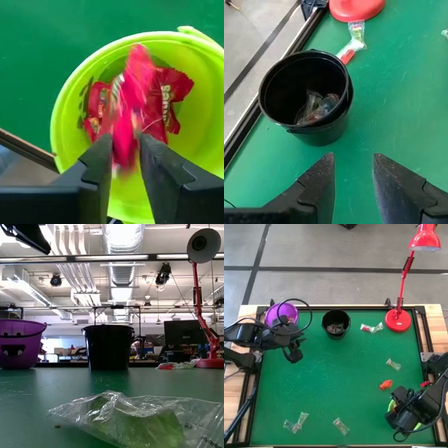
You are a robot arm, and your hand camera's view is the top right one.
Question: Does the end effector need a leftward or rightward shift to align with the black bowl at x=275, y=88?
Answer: left

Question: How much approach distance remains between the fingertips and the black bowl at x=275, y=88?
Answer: 29.0 cm

